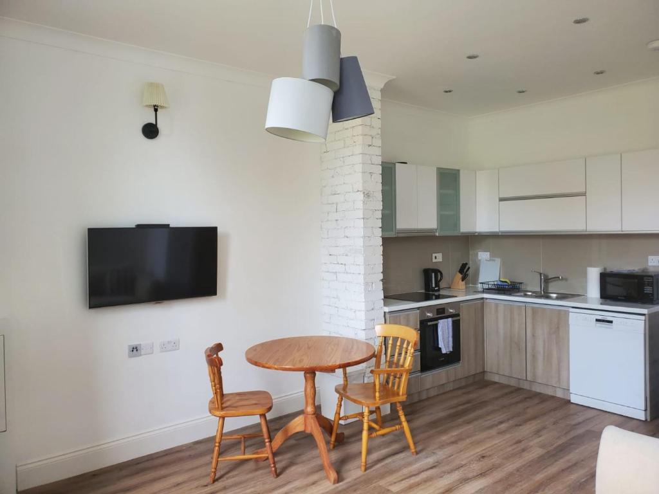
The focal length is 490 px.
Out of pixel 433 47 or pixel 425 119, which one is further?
pixel 425 119

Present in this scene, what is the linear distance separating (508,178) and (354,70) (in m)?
3.78

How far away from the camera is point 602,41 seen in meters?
3.59

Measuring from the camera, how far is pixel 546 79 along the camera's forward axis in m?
4.51

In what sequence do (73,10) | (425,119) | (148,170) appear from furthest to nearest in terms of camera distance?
(425,119), (148,170), (73,10)

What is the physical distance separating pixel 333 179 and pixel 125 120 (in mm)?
1779

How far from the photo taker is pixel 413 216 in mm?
4949

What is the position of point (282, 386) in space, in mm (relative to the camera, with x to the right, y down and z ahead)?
(-415, 1240, 4387)

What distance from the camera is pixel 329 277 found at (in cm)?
453

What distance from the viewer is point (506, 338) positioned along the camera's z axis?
5.06 metres

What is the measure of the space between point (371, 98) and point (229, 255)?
5.98 ft

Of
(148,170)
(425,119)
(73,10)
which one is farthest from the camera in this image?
(425,119)

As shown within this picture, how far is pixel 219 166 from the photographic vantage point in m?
4.01

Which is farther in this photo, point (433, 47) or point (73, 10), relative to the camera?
point (433, 47)

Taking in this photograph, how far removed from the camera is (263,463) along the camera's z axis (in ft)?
11.3

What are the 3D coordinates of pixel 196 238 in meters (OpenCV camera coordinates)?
(-1.02, -0.06, 3.79)

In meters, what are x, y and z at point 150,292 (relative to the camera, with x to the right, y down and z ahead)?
(-1.31, 0.33, 3.59)

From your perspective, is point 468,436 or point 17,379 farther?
point 468,436

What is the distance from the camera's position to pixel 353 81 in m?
2.02

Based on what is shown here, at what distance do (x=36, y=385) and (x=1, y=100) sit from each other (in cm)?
185

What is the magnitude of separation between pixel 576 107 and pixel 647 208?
1.36 meters

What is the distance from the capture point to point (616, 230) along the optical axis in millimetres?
4520

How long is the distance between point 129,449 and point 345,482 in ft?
5.25
